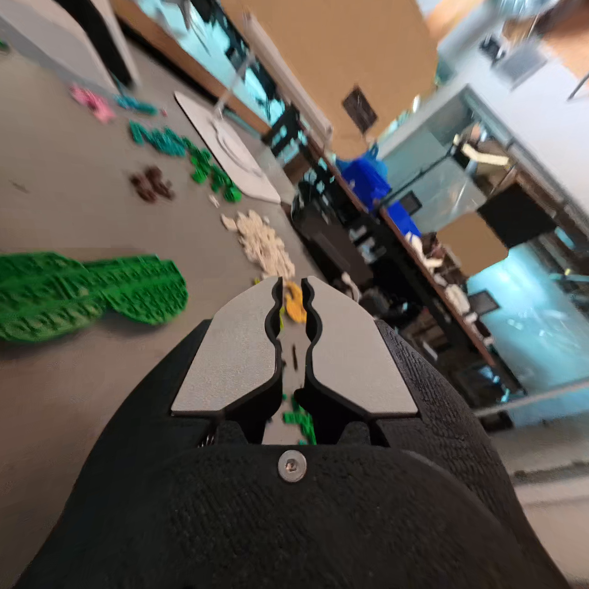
Does the camera see the surface at column 69, row 471 at a greater distance than the surface at column 460, row 303? Return JSON. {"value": false}
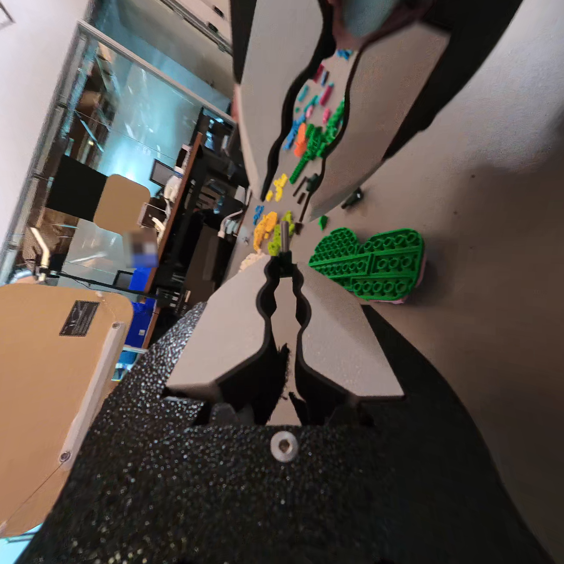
Does the camera see the surface at column 474, row 41 at a greater distance than the surface at column 59, row 470? Return JSON. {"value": false}
